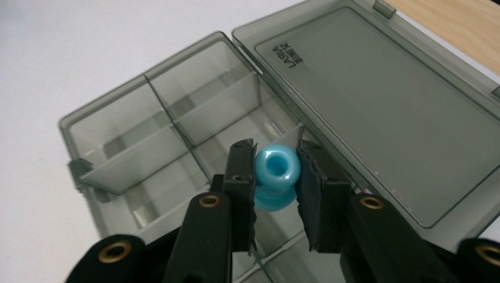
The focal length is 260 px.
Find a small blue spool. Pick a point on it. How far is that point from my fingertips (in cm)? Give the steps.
Where the fingertips would meet: at (269, 156), depth ≈ 11.2 cm
Small blue spool: at (276, 159), depth ≈ 9.6 cm
Ahead = object depth − fingertip depth = 9.6 − 11.2 = -1.6 cm
Right of the fingertips ≈ 0.1 cm
Down from the fingertips ≈ 0.0 cm
Distance = √(ahead² + right² + down²) = √((-1.6)² + 0.1² + 0.0²) = 1.6 cm
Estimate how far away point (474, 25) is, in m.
0.232
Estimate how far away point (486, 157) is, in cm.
16.3
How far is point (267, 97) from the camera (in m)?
0.192
